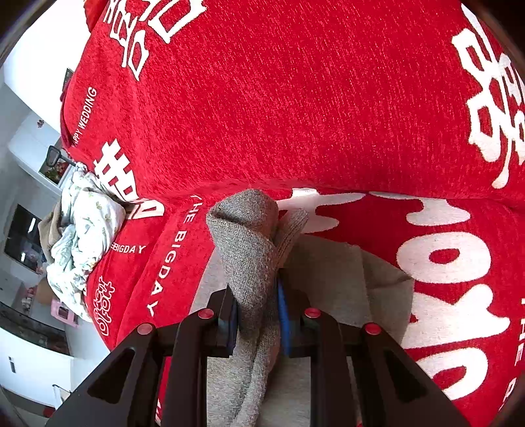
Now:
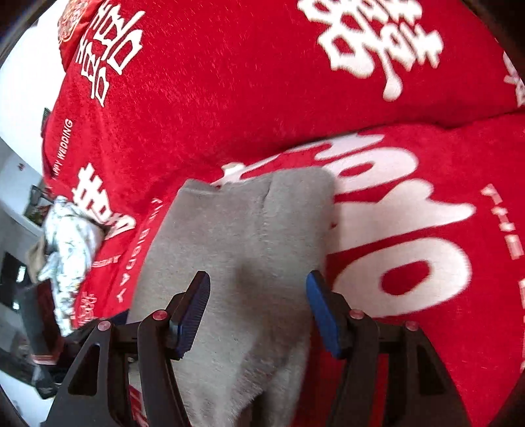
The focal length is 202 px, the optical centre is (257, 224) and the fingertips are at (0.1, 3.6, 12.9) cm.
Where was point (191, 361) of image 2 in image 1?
out of view
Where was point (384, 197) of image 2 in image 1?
[459, 299]
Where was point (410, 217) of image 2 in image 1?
[469, 325]
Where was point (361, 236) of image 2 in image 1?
[432, 337]
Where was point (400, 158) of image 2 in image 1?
[480, 252]
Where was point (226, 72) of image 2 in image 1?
[346, 89]
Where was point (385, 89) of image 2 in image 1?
[497, 178]
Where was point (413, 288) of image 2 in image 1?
[450, 386]
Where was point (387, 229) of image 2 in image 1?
[451, 334]
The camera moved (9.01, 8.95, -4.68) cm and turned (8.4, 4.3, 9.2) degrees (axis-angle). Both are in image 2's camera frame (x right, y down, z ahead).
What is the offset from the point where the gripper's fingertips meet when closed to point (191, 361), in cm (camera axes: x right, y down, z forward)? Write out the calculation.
Match in image 1: out of view, so can't triangulate
Depth by eye ≈ 13.5 cm
Right of the camera ≈ -5.6 cm
Down from the camera ≈ 11.5 cm
From the fingertips = (right, down, depth) - fingertips = (-5.6, 11.5, 13.5) - (0.1, 3.6, 12.9) = (-5.7, 7.9, 0.6) cm
Is that point where the fingertips would close? no
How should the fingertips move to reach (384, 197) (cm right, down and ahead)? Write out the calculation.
Match in image 1: (459, 299)
Lens distortion: too large to triangulate
Depth by eye ≈ 17.1 cm
Right of the camera ≈ 12.5 cm
Down from the camera ≈ -2.7 cm
From the fingertips = (right, down, depth) - fingertips = (12.5, -2.7, 17.1) - (0.1, 3.6, 12.9) = (12.4, -6.3, 4.2) cm
Is that point where the fingertips would close? no
